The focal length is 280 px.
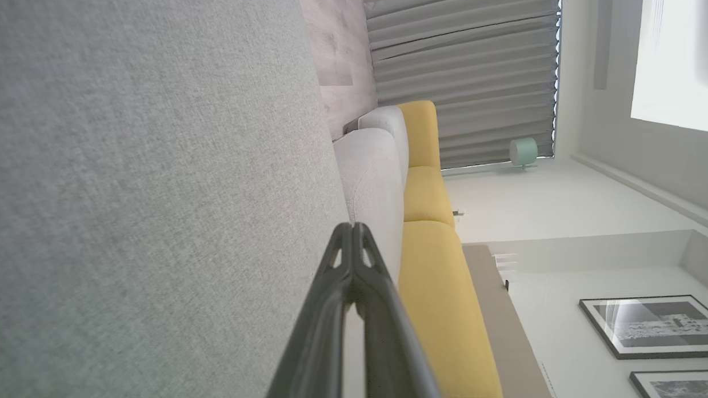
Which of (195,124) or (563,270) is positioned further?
(563,270)

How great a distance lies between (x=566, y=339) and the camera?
1427 millimetres

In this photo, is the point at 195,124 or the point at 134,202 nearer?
the point at 134,202

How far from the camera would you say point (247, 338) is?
17.3cm

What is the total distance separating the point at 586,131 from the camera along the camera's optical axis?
121.25 inches

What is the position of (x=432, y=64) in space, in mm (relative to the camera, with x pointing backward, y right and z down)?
(-3258, 902, -1550)

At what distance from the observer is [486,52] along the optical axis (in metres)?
3.114

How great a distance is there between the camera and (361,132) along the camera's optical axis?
4.580 ft

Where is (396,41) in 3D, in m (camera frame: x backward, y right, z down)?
(-3.237, 0.491, -1.803)

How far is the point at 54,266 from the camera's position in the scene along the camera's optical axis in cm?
9.0

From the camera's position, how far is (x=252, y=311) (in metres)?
0.181

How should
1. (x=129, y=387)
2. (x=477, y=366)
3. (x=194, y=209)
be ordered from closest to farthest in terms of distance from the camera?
(x=129, y=387) < (x=194, y=209) < (x=477, y=366)

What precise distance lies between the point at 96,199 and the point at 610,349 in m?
1.996

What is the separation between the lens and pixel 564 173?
286.4cm

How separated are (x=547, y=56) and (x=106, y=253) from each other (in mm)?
3984

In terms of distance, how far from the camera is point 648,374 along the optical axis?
1.164m

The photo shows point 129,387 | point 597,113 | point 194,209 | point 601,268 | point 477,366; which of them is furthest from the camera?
point 597,113

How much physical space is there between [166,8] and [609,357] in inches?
77.85

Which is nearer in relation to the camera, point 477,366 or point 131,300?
point 131,300

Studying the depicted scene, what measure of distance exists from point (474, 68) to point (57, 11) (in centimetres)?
370.5

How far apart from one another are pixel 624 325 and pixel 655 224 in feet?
2.634

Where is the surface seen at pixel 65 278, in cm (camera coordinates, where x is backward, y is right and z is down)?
(-9.2, -10.3, 2.9)

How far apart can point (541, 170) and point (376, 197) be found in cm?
300.8
